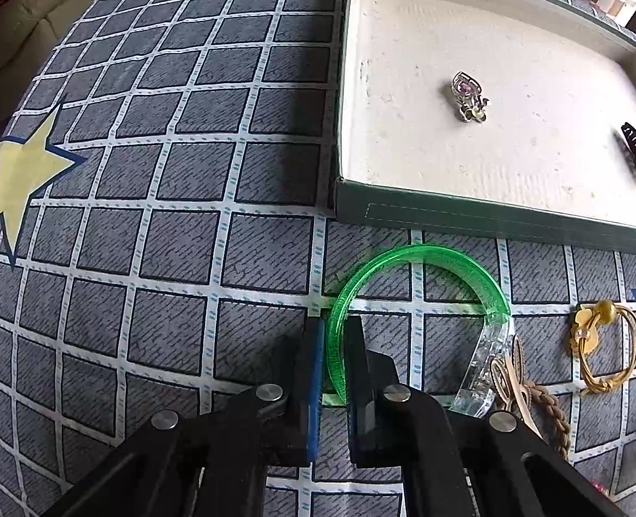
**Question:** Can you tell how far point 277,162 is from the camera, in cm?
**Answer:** Approximately 15.7 cm.

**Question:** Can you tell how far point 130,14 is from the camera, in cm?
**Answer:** Approximately 20.6 cm.

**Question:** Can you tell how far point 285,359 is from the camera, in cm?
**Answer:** Approximately 13.0 cm.

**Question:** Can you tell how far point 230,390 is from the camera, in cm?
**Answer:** Approximately 12.8 cm.

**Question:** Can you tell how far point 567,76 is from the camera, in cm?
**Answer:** Approximately 17.3 cm.

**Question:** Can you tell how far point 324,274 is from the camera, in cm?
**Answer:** Approximately 14.0 cm.

